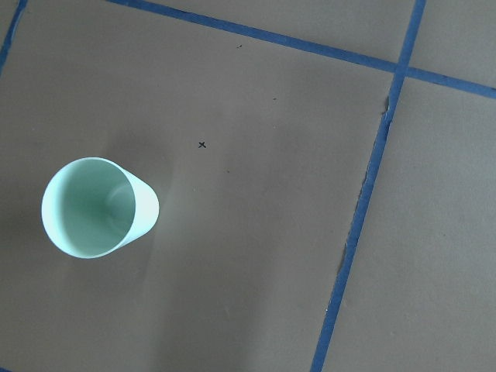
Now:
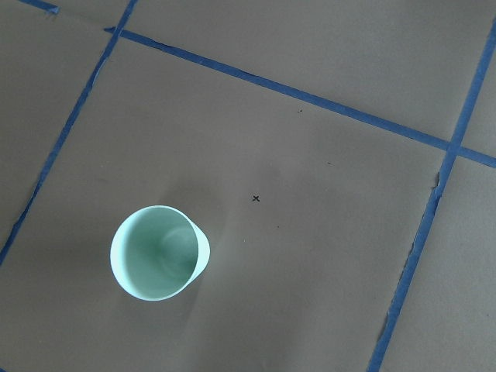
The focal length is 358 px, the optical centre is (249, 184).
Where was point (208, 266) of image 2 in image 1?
[158, 220]
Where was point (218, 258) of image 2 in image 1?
[168, 211]
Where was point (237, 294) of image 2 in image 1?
[192, 245]
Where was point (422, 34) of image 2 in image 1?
out of view
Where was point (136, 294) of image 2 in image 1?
[74, 252]
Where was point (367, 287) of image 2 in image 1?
[324, 222]
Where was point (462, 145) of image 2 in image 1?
[410, 65]
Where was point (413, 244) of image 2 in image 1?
[366, 173]
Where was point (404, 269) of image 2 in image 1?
[359, 199]
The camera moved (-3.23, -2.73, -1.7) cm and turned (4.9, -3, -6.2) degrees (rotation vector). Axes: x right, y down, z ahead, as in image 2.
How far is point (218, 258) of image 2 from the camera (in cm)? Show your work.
In image 1: (168, 211)
Lens distortion: small
With the camera's turn undone = (168, 211) rotated by (-4.9, 3, 6.2) degrees = (183, 234)
Shift in x = 183 - 218 = -35 px
Pixels from centre = 183 - 249 = -66 px
Depth = (focal length · move right - pixels from centre · move ahead) / shift = (358 · (-3.23) - (-66) · (-1.7)) / (-35) = (-1156.34 - 112.2) / (-35) = -1268.54 / (-35) = 36.2 cm
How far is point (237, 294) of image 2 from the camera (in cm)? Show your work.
In image 1: (192, 245)
Lens distortion: small
With the camera's turn undone = (192, 245) rotated by (-4.9, 3, 6.2) degrees = (202, 271)
Shift in x = 202 - 237 = -35 px
Pixels from centre = 202 - 249 = -47 px
Depth = (focal length · move right - pixels from centre · move ahead) / shift = (358 · (-3.23) - (-47) · (-1.7)) / (-35) = (-1156.34 - 79.9) / (-35) = -1236.24 / (-35) = 35.3 cm
